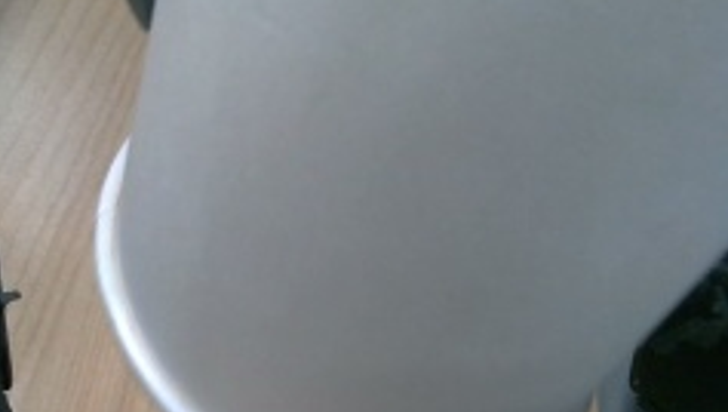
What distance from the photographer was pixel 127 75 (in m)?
0.22

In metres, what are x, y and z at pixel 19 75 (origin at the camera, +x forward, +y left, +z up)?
(0.202, 0.110, 0.042)

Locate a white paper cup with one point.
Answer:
(400, 195)

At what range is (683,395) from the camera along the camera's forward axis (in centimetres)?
8.3

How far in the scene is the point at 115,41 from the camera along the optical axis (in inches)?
8.80

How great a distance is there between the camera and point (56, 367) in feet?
0.54

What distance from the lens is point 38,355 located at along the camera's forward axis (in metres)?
0.17

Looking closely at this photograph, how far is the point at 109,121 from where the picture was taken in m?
0.21

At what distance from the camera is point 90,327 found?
0.572 feet

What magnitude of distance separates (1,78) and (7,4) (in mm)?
31

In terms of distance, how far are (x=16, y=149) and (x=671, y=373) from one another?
0.591 feet

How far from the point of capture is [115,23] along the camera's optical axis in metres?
0.23

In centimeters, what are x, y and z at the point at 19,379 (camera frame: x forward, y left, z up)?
(16.0, 8.9, -4.5)
